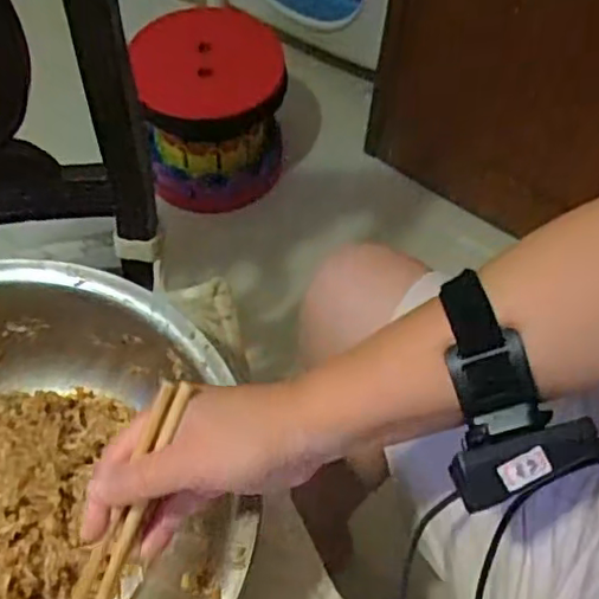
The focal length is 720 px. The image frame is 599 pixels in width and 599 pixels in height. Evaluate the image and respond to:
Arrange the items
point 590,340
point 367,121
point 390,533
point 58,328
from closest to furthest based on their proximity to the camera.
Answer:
1. point 590,340
2. point 58,328
3. point 390,533
4. point 367,121

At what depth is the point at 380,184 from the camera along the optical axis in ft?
4.325

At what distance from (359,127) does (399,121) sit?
0.243ft

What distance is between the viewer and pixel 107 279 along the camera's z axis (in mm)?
513

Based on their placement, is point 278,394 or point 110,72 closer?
point 278,394

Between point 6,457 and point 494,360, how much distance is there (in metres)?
0.344

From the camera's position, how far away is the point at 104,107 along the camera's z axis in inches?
22.94

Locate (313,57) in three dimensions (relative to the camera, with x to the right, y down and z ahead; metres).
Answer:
(0.022, -0.455, 1.453)

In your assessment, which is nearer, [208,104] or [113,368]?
[113,368]

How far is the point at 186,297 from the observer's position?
2.061 ft

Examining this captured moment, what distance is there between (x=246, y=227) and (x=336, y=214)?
0.530 ft

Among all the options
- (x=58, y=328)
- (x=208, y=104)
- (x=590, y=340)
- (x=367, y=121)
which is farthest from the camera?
(x=367, y=121)

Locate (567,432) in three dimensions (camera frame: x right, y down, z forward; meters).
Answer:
(0.132, 0.067, 0.356)

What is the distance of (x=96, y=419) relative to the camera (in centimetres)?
52.7

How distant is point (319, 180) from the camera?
4.231 ft

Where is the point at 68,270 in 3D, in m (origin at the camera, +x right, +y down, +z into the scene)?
(-0.167, -0.019, 0.514)

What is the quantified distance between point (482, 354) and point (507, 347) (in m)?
0.012

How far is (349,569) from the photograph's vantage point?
895 millimetres

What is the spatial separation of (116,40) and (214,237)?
654 mm

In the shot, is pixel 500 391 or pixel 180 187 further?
pixel 180 187

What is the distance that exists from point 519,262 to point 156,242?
372 mm

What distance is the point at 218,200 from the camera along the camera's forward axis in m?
1.242

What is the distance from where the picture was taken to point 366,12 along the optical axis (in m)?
1.292
